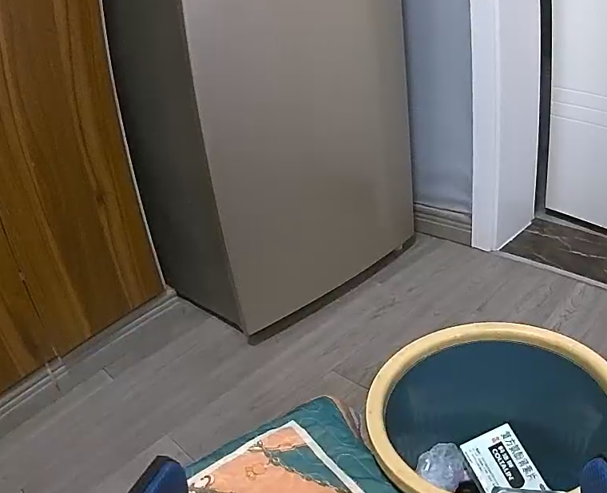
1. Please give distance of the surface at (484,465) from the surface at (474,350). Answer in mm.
145 millimeters
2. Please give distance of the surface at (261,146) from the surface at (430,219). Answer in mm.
628 millimeters
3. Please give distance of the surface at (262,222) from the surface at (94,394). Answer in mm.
507 millimeters
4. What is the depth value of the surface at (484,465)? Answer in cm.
52 centimeters
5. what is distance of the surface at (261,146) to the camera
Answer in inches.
36 inches
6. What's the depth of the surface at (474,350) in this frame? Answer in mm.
522 millimeters
